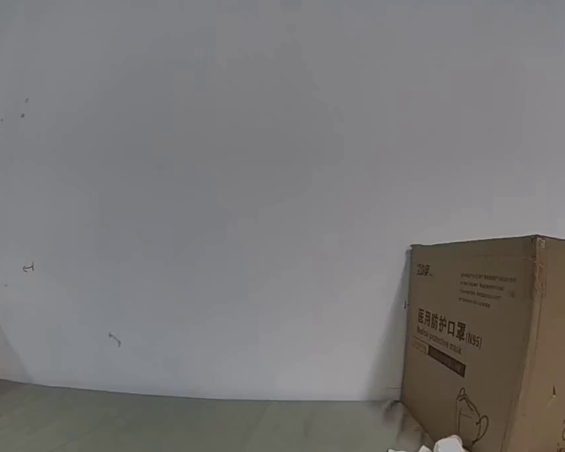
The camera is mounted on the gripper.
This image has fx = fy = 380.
Estimate the depth separation of the spot at pixel <480, 121> relative to the spot at pixel <428, 297>.
(a) 8.6 in
(b) 16.2 in
(c) 4.6 in
a

Which is at a greater distance from the camera, the spot at pixel <545, 359> or the spot at pixel <207, 332>?
(a) the spot at pixel <207, 332>
(b) the spot at pixel <545, 359>
a

Next, the distance between the spot at pixel <428, 297> and the spot at pixel <178, 78>.
(a) 21.0 in
(b) 40.2 in
b

How far into the scene is the spot at pixel <178, 78>, counting from the camera?
(a) 46.3 in
(b) 97.7 in
a

is the spot at pixel <331, 264> closer than 80 in to the camera
(a) Yes
(b) No
a

